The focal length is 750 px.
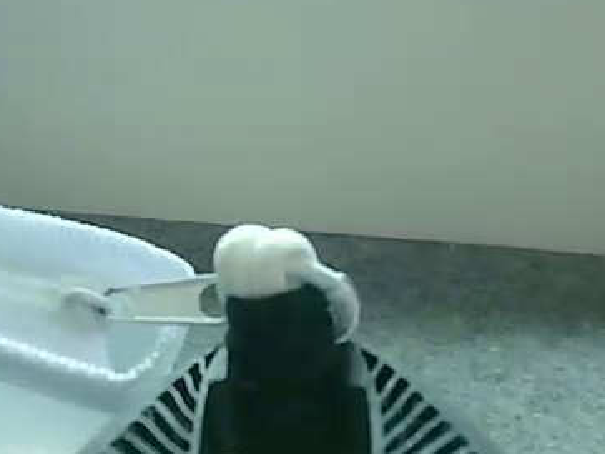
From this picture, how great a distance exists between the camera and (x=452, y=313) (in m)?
0.466

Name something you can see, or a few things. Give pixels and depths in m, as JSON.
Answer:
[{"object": "pale wall", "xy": [461, 69], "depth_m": 0.466}]

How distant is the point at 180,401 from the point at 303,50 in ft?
1.237

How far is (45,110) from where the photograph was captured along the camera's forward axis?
0.486 meters

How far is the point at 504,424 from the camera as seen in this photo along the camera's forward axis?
38.5 centimetres

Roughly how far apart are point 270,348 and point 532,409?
1.037 ft

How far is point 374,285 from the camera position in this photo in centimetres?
48.9

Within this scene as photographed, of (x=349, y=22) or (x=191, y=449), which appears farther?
(x=349, y=22)

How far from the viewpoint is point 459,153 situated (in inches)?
19.53

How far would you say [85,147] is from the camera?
49.9 centimetres

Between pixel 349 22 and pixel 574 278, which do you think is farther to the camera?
pixel 574 278

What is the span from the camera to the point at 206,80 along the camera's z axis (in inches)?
18.63

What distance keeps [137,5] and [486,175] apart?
0.249 metres

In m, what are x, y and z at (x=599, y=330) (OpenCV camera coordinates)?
(0.186, 0.065, 0.461)

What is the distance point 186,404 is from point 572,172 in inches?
17.55

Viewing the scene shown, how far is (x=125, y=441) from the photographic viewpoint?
10.0 cm

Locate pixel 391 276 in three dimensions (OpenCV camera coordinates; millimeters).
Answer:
(60, 33, 498)
